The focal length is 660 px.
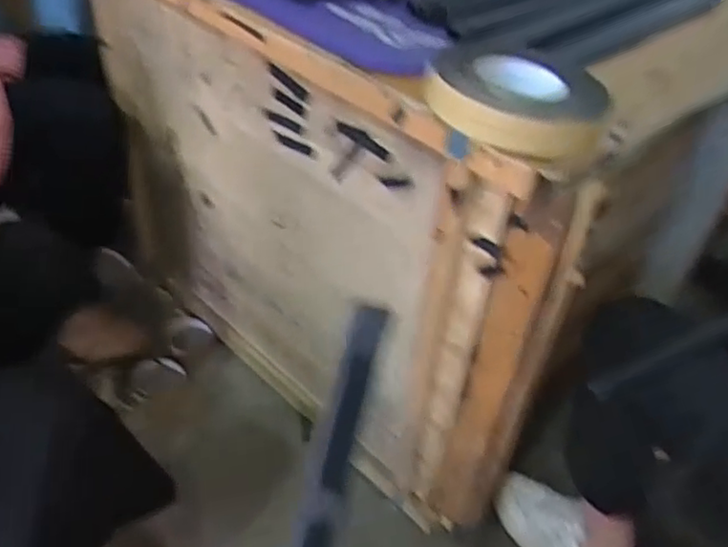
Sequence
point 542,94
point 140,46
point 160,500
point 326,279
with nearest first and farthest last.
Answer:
1. point 542,94
2. point 160,500
3. point 326,279
4. point 140,46

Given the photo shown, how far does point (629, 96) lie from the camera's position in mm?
731

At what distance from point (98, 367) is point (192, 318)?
8.09 inches

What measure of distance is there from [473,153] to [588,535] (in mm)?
590

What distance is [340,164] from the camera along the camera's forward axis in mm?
780

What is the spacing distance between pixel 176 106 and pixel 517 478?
2.498ft

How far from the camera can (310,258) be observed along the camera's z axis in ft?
3.022

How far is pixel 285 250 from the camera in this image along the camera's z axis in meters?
0.955

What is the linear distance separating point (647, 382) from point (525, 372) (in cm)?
22.9

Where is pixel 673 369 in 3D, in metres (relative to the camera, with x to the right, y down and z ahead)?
(0.383, 0.119, 0.823)

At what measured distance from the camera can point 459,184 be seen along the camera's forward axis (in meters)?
0.630

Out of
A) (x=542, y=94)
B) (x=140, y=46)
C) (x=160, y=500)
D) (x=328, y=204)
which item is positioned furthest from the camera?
(x=140, y=46)

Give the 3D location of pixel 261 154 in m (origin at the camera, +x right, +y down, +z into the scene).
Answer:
(-0.135, -0.157, 0.877)

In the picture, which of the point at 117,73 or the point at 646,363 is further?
the point at 117,73

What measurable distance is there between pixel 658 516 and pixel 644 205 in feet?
1.667

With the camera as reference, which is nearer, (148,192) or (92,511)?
(92,511)

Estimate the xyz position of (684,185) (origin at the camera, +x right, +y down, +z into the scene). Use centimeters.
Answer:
(55.1, -15.2, 114.1)

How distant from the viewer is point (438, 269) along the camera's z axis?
710mm

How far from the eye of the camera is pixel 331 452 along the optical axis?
1.050 feet

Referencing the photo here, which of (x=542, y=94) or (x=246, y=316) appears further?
(x=246, y=316)

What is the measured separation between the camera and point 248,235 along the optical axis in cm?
101.7

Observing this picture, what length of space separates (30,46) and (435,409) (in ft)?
2.929

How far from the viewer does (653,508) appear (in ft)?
2.891
